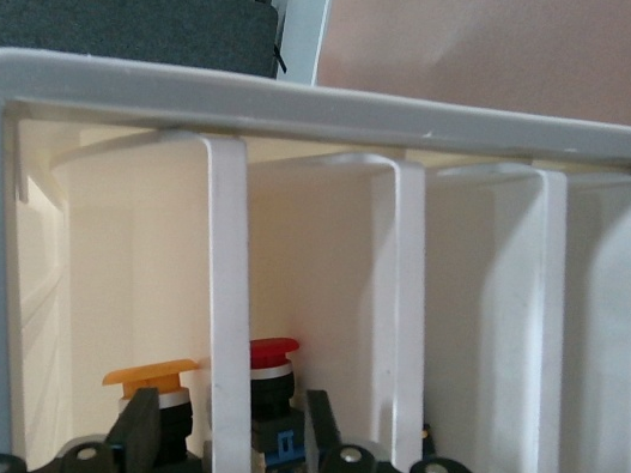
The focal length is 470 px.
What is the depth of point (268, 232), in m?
0.25
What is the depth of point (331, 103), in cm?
13.9
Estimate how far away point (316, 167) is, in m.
0.16
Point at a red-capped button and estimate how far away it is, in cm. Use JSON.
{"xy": [274, 351], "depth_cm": 24.2}
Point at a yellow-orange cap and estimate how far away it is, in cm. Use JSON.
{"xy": [150, 376], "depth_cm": 18.1}
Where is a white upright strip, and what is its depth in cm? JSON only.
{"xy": [230, 262], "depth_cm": 13.4}
